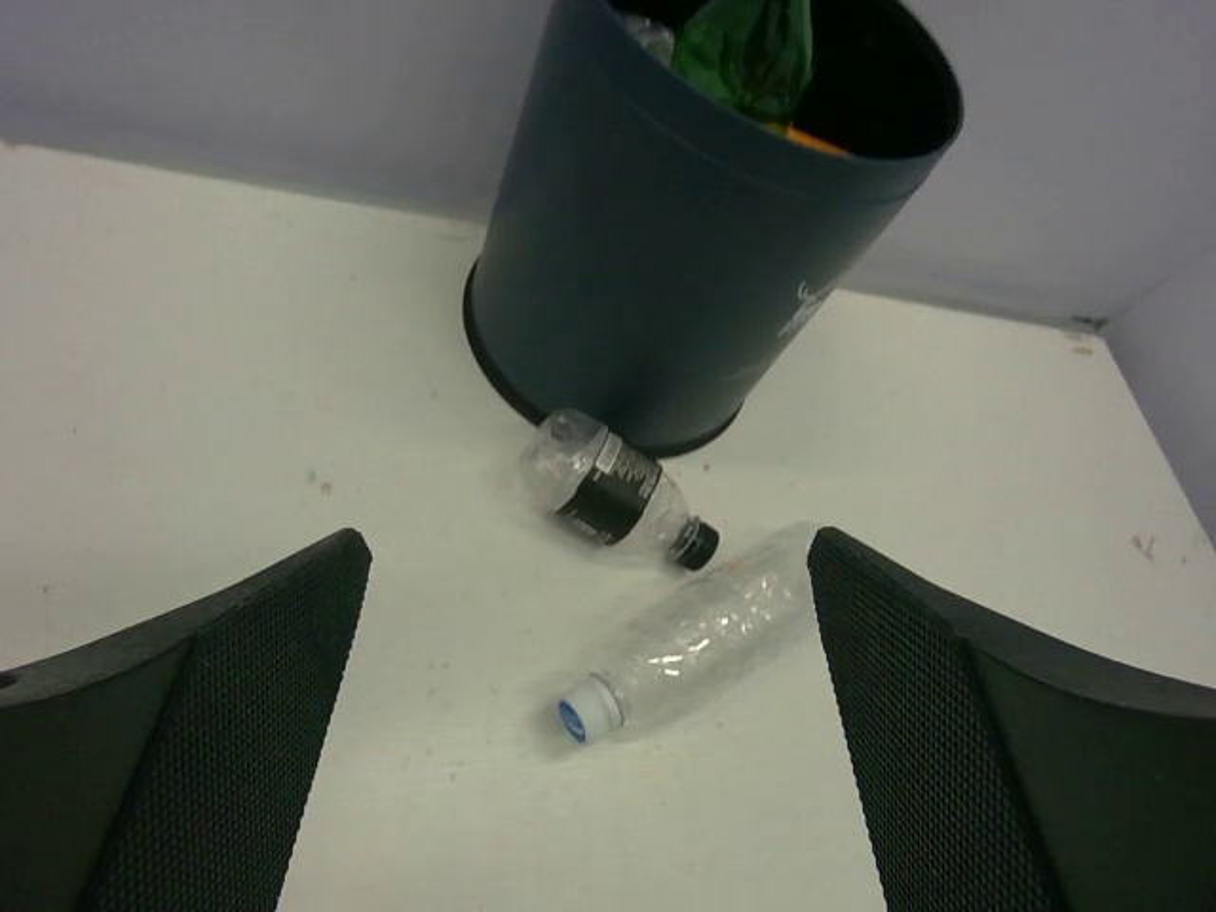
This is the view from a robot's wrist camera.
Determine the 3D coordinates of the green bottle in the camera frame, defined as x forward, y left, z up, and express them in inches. 12.4, -2.1, 7.0
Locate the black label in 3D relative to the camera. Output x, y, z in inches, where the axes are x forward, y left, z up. 17.3, 0.4, -1.1
